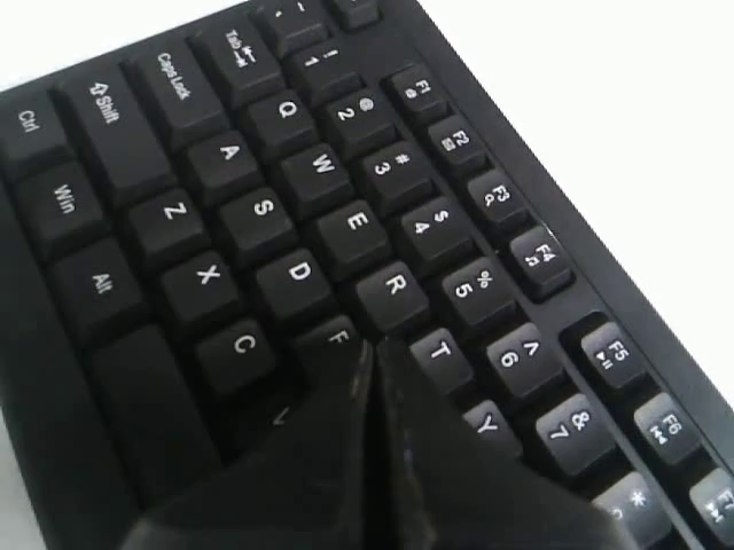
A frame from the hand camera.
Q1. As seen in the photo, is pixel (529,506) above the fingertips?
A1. no

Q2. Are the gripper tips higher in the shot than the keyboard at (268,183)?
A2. no

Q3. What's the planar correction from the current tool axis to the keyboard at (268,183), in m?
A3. 0.026 left, 0.039 up

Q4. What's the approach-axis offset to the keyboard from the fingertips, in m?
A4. 0.042

